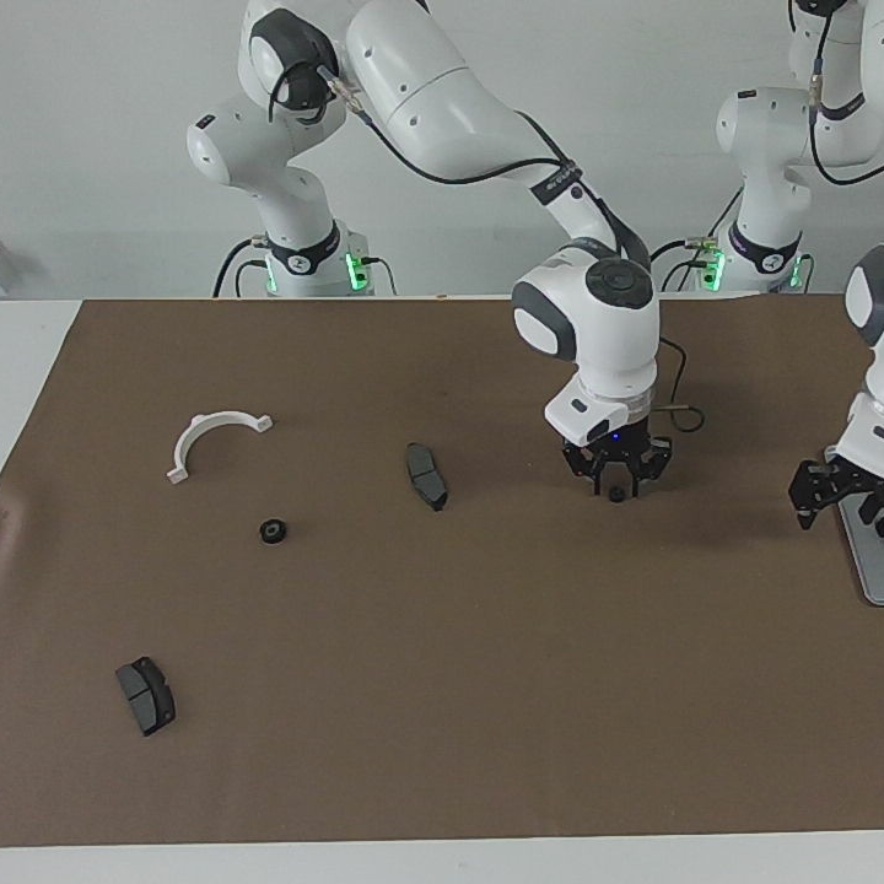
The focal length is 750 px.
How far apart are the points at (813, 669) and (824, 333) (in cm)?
55.9
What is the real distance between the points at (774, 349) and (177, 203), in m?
1.452
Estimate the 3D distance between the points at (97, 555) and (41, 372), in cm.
35.9
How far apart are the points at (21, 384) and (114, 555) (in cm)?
35.9
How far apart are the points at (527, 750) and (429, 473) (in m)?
0.383
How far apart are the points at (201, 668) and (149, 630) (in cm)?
8.8
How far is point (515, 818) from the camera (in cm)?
78.6
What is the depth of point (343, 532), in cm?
98.4
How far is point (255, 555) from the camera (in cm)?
95.9
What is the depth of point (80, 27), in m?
1.471
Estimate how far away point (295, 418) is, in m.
1.089
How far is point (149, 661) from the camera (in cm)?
87.7
